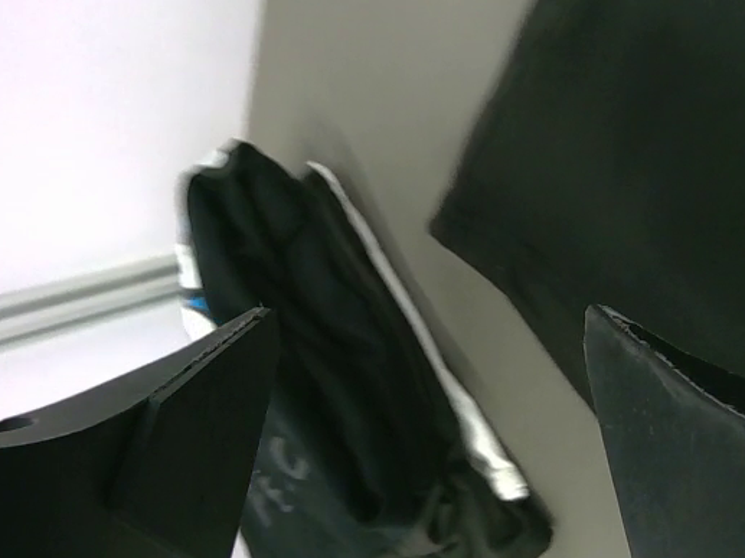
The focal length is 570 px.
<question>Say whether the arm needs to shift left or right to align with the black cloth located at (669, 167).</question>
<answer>right</answer>
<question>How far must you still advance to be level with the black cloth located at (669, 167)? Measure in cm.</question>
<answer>3.3 centimeters</answer>
